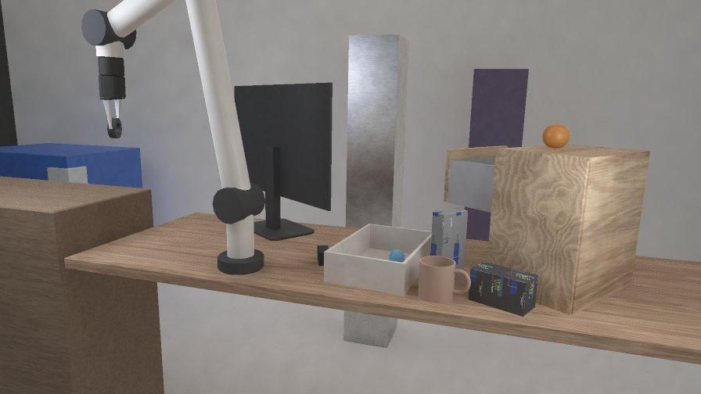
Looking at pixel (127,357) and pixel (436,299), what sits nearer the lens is pixel (436,299).
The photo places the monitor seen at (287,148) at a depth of 1.47m.
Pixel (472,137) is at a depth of 2.77m.
